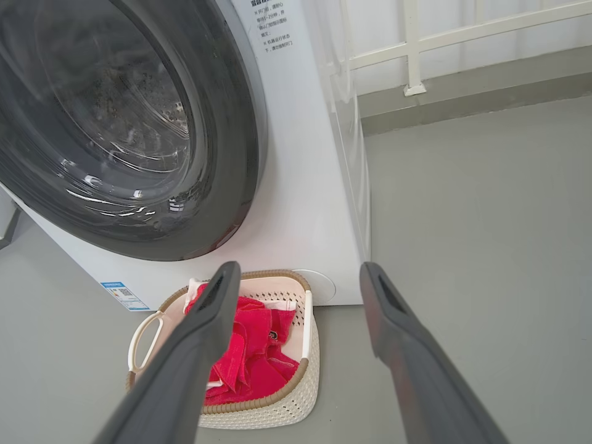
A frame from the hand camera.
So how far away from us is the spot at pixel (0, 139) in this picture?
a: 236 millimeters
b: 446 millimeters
b: 446 millimeters
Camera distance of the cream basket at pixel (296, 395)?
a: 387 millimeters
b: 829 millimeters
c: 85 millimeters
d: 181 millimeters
a: 387 millimeters
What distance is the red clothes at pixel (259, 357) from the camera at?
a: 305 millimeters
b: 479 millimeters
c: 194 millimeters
b: 479 millimeters
